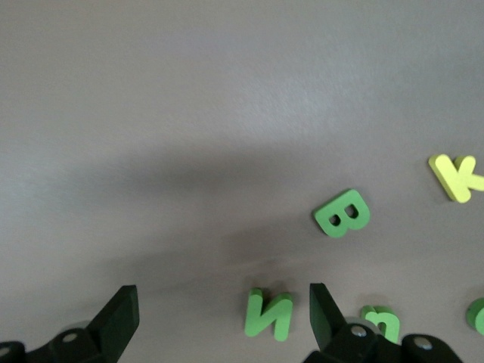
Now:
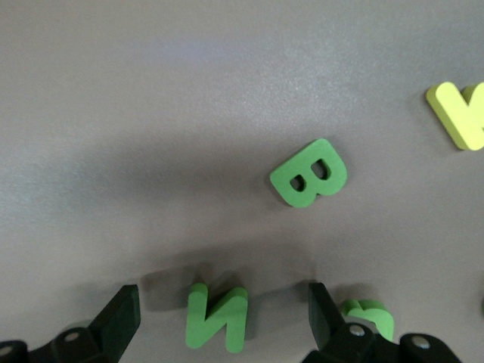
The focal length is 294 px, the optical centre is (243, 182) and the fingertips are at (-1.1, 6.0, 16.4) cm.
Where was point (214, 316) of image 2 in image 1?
[267, 313]
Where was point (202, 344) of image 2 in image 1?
[257, 333]
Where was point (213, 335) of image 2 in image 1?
[266, 327]
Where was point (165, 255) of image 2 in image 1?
[229, 265]
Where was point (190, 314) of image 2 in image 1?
[249, 311]
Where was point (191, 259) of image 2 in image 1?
[250, 270]
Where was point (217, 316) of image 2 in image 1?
[269, 313]
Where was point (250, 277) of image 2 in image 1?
[295, 286]
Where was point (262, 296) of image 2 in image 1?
[303, 300]
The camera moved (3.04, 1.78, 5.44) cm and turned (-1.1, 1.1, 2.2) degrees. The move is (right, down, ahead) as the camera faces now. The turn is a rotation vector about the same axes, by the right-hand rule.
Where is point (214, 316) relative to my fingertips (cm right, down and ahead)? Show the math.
In image 1: (267, 313)
Lens distortion: small
Corrected for the turn = (267, 313) rotated by (1.1, -1.1, -2.2) degrees = (266, 305)
Shift in x = 266 - 214 = 52 px
Pixels from centre = 266 - 243 = 23 px
Depth = (focal length × move right - pixels from centre × move ahead) / shift = (294 × 3.04 - 23 × 5.44) / 52 = (893.76 - 125.12) / 52 = 768.64 / 52 = 14.8 cm
Right of the camera = (x - centre x) × depth / focal length = (214 - 243) × 14.8 / 294 = -1.5 cm
Down from the camera = (y - centre y) × depth / focal length = (316 - 182) × 14.8 / 294 = 6.7 cm
From the fingertips = (right, down, depth) - fingertips = (-1.5, 6.7, 14.8) - (-1.1, 6.0, 16.4) = (-0.4, 0.7, -1.6) cm
Between the fingers? yes
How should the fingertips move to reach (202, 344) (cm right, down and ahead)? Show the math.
In image 1: (257, 333)
Lens distortion: small
Corrected for the turn = (257, 333) rotated by (1.1, -1.1, -2.2) degrees = (257, 325)
Shift in x = 257 - 202 = 55 px
Pixels from centre = 257 - 243 = 14 px
Depth = (focal length × move right - pixels from centre × move ahead) / shift = (294 × 3.04 - 14 × 5.44) / 55 = (893.76 - 76.16) / 55 = 817.6 / 55 = 14.9 cm
Right of the camera = (x - centre x) × depth / focal length = (202 - 243) × 14.9 / 294 = -2.1 cm
Down from the camera = (y - centre y) × depth / focal length = (344 - 182) × 14.9 / 294 = 8.2 cm
From the fingertips = (right, down, depth) - fingertips = (-2.1, 8.2, 14.9) - (-1.1, 6.0, 16.4) = (-1.0, 2.2, -1.5) cm
Between the fingers? no
